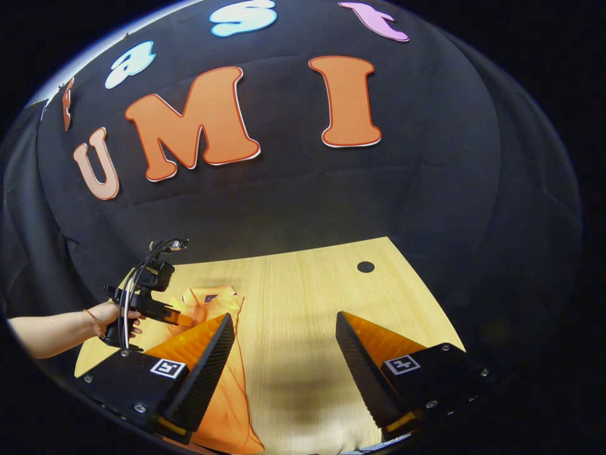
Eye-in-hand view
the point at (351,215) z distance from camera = 0.611 metres.
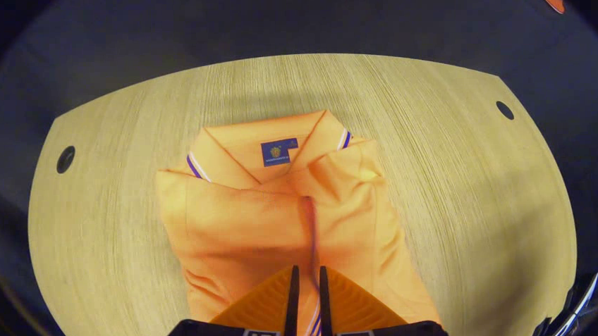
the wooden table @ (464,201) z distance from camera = 0.224 metres.
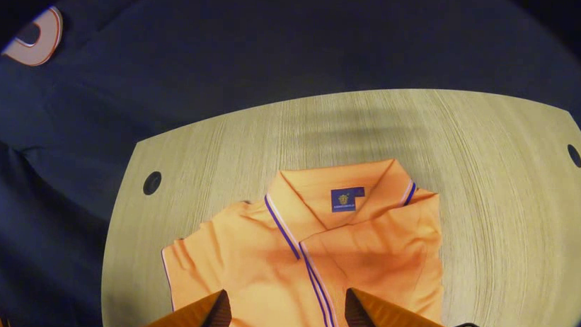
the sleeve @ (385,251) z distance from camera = 0.210 metres.
